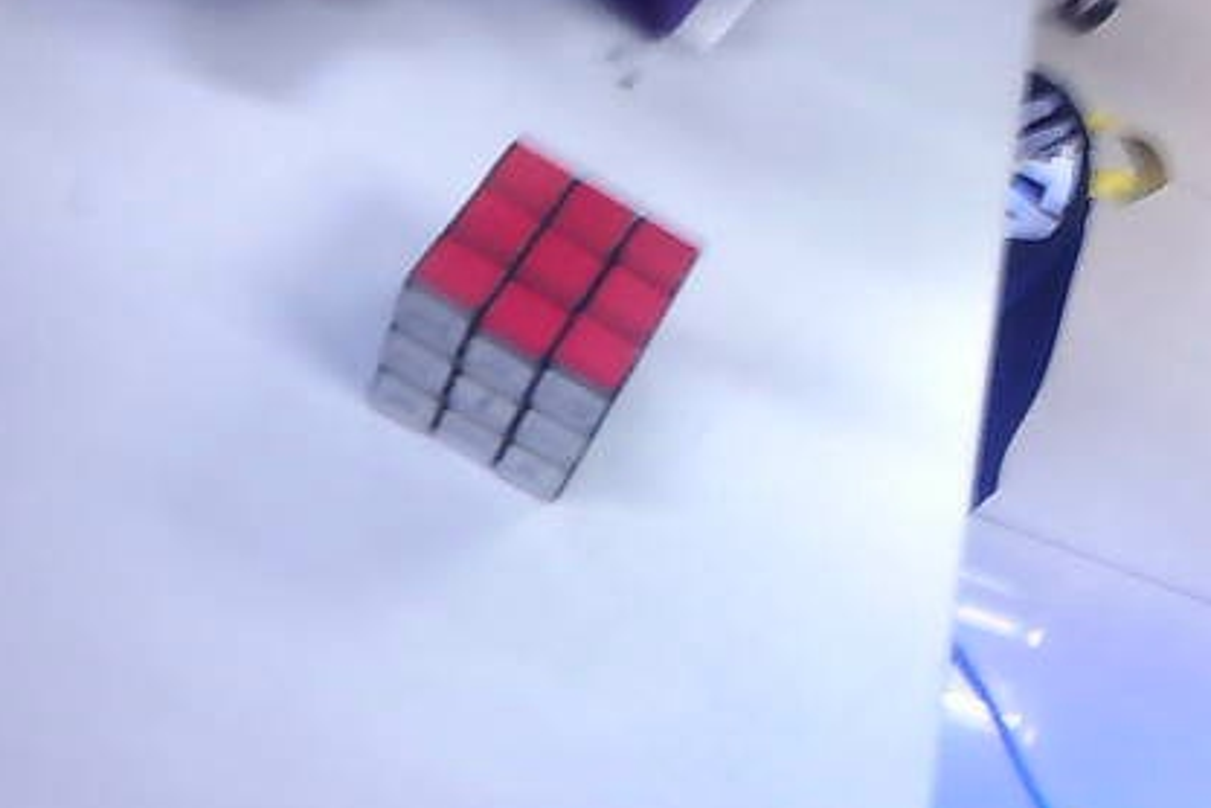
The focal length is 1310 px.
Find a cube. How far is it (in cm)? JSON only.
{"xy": [535, 318], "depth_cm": 31.9}
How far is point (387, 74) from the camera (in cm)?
41.7
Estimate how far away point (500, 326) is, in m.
0.315
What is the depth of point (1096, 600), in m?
1.355
